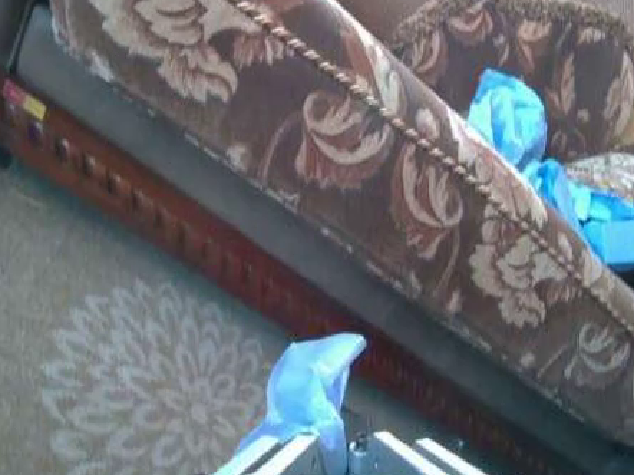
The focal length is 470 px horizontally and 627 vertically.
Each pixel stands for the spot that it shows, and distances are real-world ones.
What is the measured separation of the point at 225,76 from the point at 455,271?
1.391ft

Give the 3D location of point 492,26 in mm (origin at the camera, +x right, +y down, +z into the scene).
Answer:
(495, -444, 1336)

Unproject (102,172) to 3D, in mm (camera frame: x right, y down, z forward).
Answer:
(-330, -74, 722)

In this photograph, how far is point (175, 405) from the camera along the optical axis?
70.2cm

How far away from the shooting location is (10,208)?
29.34 inches

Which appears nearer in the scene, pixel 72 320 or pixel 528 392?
pixel 72 320

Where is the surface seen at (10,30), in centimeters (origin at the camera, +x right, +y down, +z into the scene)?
(-42.1, -21.3, 65.0)

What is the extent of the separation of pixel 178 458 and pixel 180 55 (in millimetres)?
409

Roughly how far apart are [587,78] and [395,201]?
1.101m

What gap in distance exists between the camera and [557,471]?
109.7 centimetres

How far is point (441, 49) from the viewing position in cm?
129.0

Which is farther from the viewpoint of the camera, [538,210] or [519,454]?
[519,454]

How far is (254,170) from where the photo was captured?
665mm

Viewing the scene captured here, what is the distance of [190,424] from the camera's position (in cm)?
69.6

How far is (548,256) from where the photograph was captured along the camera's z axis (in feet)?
2.646

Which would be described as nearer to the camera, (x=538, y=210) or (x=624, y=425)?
(x=538, y=210)

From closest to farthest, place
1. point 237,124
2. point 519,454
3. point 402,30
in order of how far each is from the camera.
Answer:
point 237,124, point 519,454, point 402,30

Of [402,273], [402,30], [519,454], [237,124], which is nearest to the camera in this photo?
[237,124]

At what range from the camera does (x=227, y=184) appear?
75.7cm

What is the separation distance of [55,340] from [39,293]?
73 millimetres

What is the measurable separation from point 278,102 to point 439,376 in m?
0.563

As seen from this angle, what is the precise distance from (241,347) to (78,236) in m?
0.323

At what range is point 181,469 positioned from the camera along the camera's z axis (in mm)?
635
